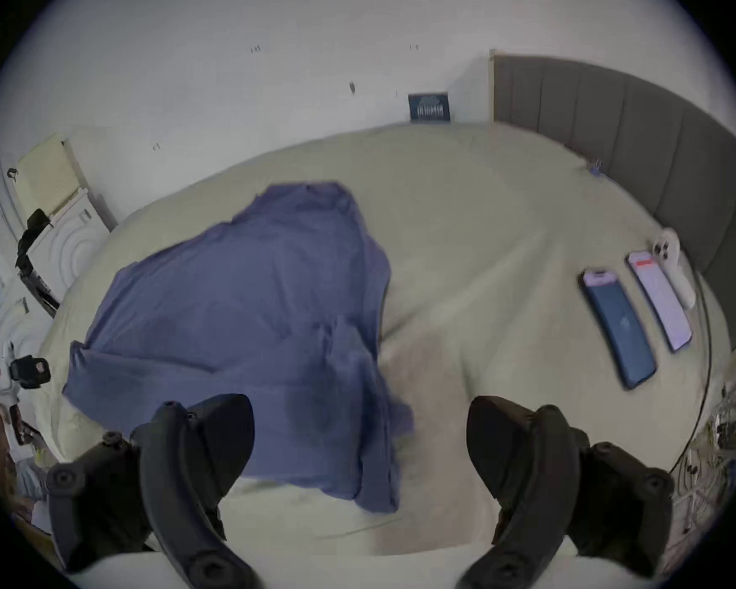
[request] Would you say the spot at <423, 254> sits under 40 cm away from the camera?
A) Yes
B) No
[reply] A) Yes
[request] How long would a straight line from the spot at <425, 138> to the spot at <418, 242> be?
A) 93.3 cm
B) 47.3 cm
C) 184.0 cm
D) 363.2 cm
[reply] B) 47.3 cm
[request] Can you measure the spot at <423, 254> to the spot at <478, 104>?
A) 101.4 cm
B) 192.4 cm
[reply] A) 101.4 cm
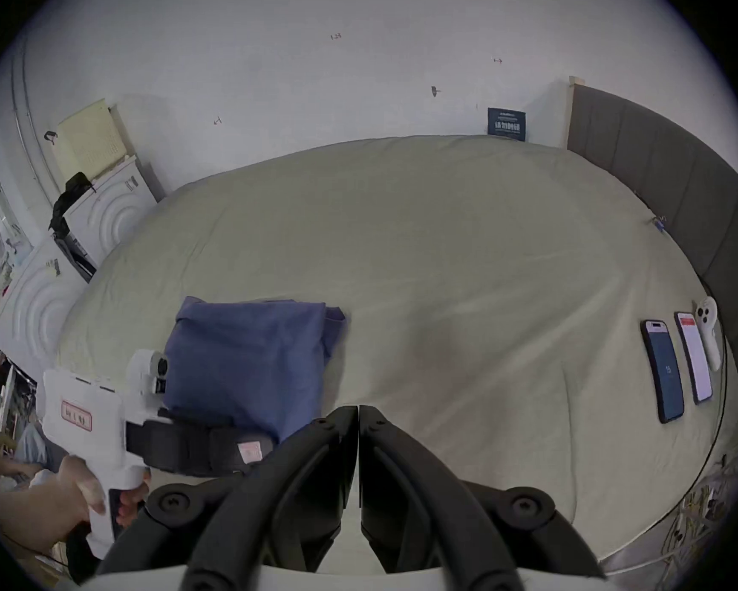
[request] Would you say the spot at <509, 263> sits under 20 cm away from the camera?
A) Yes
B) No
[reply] B) No
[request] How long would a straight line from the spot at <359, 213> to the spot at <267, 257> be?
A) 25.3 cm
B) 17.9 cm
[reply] B) 17.9 cm
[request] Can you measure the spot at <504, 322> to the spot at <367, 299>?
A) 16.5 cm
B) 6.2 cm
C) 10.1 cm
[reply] A) 16.5 cm
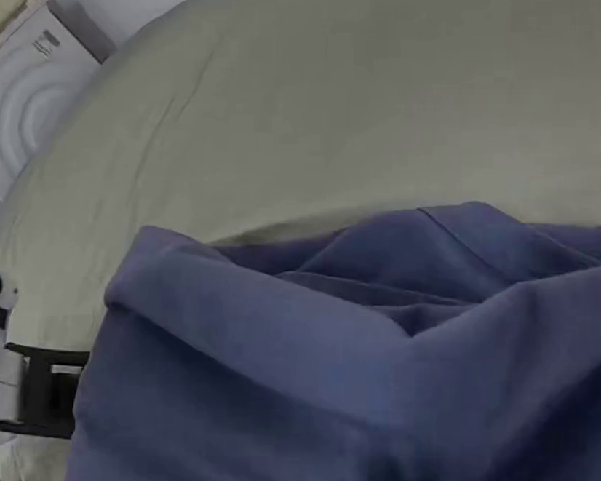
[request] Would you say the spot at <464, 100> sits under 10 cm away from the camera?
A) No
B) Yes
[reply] A) No
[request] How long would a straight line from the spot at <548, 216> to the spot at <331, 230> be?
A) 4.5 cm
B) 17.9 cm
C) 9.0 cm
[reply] C) 9.0 cm
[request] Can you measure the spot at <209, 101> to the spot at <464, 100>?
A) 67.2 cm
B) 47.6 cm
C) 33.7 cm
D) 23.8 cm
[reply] D) 23.8 cm
